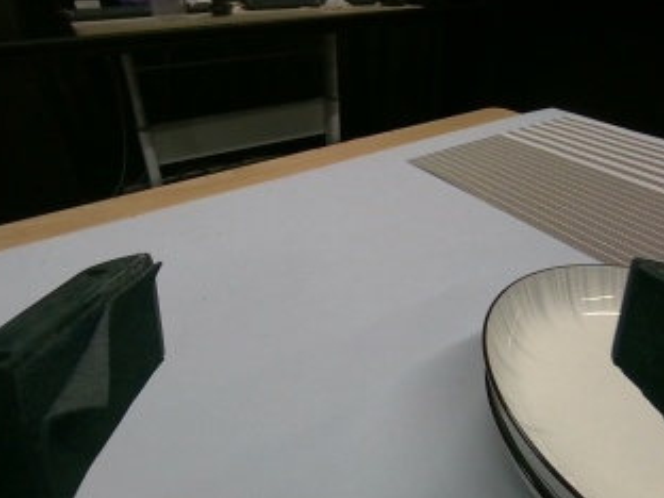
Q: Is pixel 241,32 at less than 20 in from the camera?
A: nope
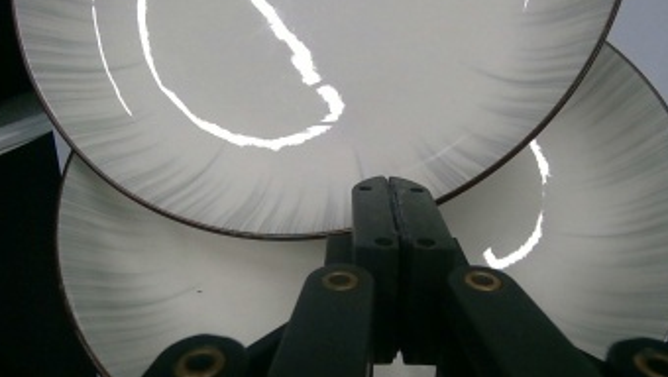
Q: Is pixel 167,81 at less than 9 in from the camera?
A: yep
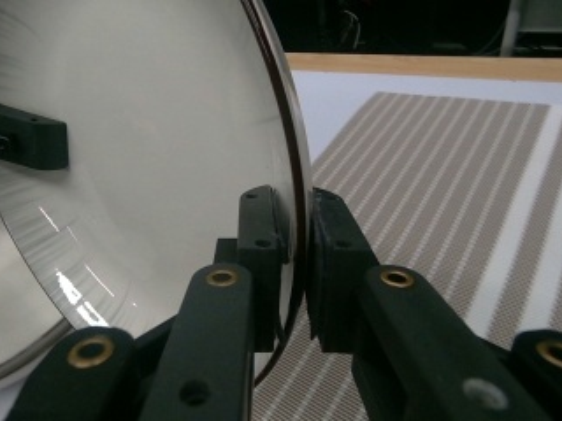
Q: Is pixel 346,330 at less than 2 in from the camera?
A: nope
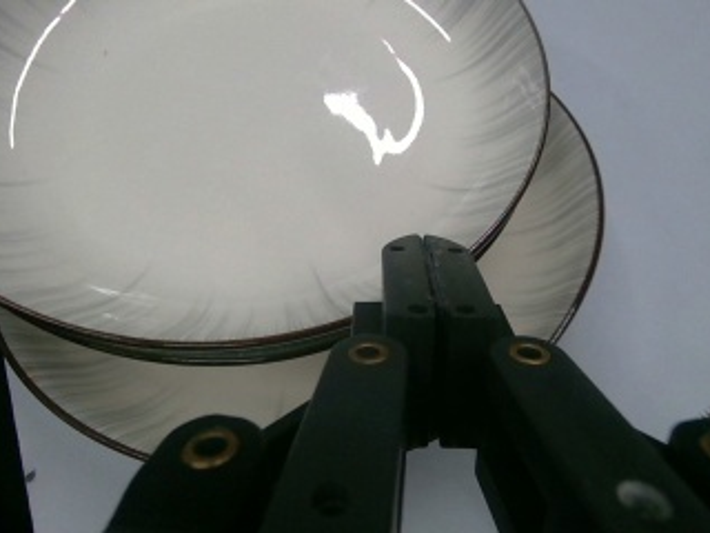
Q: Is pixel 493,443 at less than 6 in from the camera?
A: yep
